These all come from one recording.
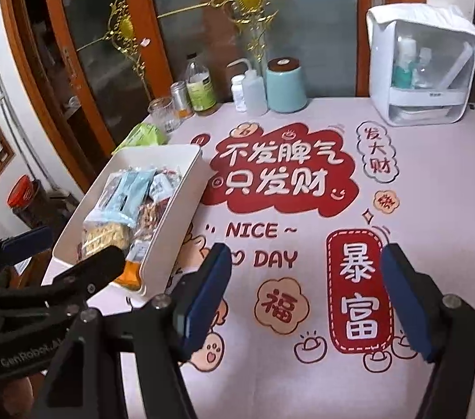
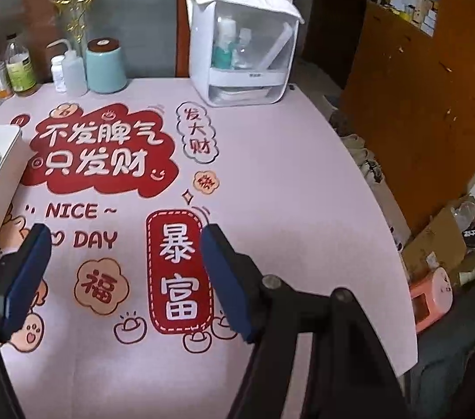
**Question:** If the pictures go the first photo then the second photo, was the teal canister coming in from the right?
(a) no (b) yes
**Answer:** b

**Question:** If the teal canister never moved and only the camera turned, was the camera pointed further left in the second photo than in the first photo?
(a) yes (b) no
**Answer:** b

